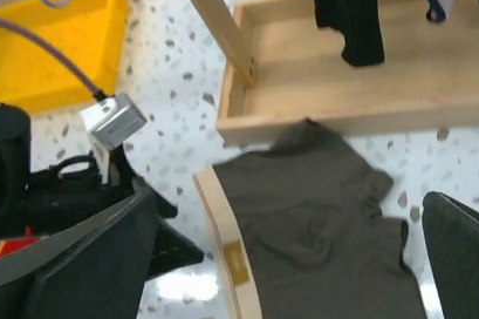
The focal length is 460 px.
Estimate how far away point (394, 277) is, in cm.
52.0
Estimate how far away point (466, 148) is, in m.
0.57
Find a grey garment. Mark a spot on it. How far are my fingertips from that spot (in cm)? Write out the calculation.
Where the fingertips would meet: at (288, 203), depth ≈ 14.9 cm
Grey garment: at (344, 317), depth ≈ 51.8 cm
Ahead = object depth - fingertip depth = 51.8 - 14.9 = 36.9 cm
Right of the fingertips ≈ 6.0 cm
Down from the fingertips ≈ 17.2 cm
Straight-line distance = √(ahead² + right² + down²) = √(36.9² + 6.0² + 17.2²) = 41.2 cm
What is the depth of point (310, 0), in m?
0.71
